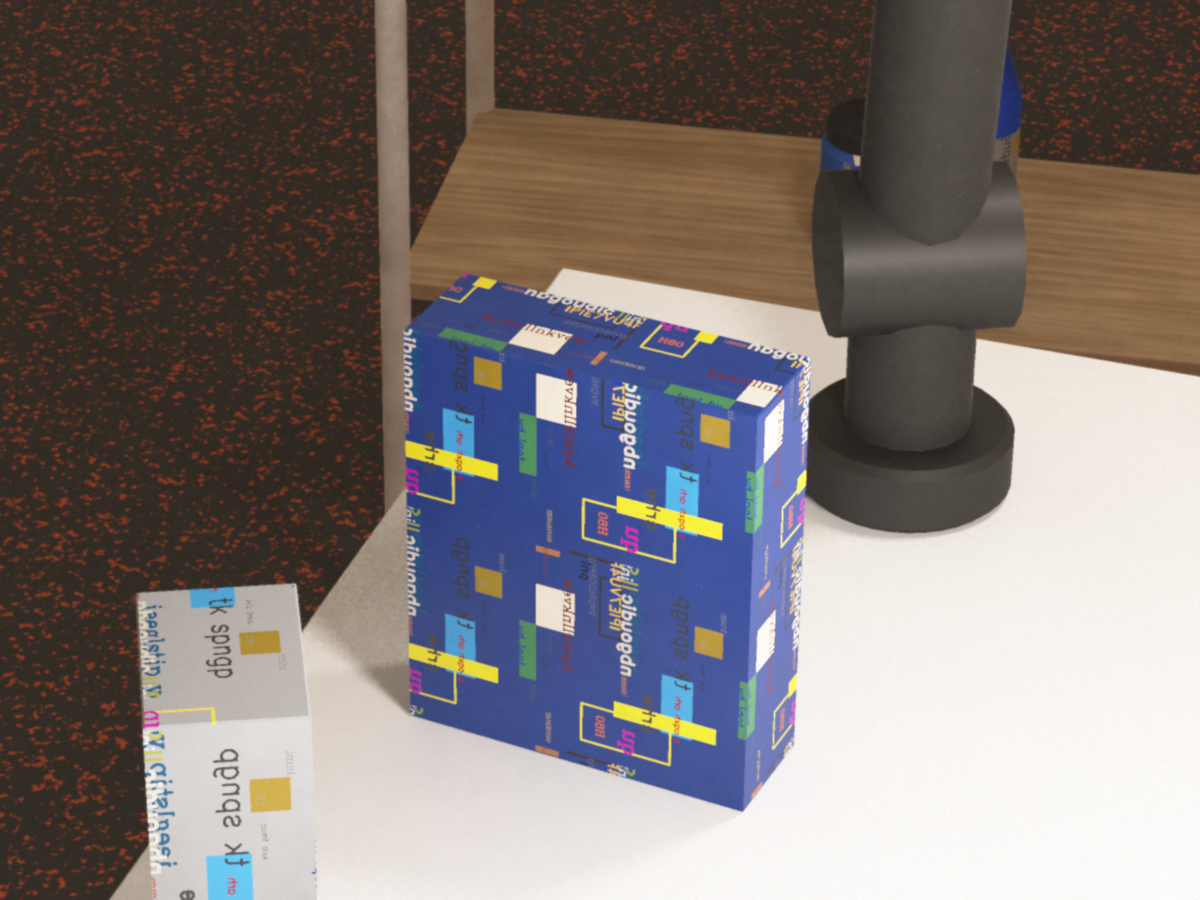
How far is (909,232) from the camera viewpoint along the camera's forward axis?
73.32 inches

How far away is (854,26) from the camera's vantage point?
3.832 m

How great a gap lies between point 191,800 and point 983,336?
1.283 meters

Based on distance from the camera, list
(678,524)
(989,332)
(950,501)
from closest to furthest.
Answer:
(678,524) < (950,501) < (989,332)

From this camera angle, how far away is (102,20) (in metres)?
3.826

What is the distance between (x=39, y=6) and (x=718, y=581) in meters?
2.295

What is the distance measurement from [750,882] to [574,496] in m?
0.178

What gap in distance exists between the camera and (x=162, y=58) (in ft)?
12.326

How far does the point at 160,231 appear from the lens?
346.7 centimetres

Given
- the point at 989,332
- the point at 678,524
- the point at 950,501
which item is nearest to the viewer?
the point at 678,524

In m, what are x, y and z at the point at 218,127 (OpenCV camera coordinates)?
(-0.343, -0.290, 3.637)

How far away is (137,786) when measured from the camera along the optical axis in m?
2.780

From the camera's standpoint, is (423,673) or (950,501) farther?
(950,501)

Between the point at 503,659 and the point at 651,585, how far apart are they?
91mm

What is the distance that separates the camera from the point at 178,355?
10.782ft

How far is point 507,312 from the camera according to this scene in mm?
1706

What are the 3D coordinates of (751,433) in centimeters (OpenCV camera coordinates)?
(6.1, -0.7, 163.9)

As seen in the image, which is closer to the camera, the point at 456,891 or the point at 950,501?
the point at 456,891

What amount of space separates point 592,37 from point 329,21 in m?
0.251

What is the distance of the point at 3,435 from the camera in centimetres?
317.6

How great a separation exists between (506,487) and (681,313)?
16.49 inches

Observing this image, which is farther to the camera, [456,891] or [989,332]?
[989,332]

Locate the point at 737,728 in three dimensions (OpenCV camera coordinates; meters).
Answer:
(0.058, 0.118, 1.716)
